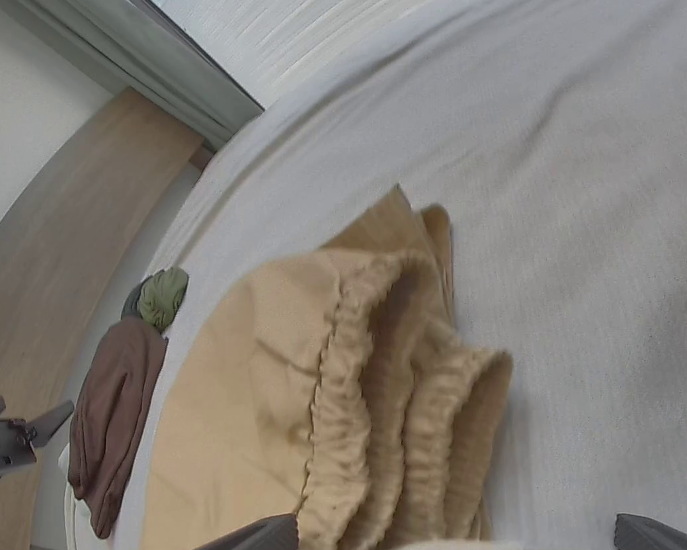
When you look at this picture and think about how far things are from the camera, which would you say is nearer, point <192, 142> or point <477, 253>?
point <477, 253>

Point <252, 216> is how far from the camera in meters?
0.480

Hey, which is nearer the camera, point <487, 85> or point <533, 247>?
point <533, 247>

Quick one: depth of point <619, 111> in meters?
0.143

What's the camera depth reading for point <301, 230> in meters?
0.327

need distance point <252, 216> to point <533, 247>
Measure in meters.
0.405

